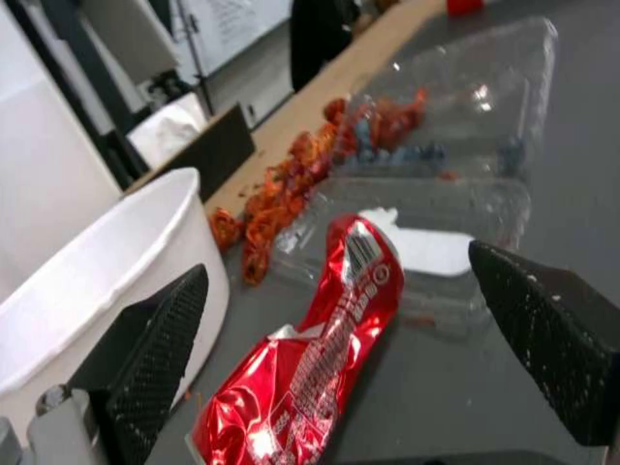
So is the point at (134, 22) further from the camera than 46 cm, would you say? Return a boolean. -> true
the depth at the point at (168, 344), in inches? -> about 3.4 in
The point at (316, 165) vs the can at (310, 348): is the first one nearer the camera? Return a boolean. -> false
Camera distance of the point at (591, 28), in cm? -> about 32.4 cm
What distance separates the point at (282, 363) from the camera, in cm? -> about 16.1 cm
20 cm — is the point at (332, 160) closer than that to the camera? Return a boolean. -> false
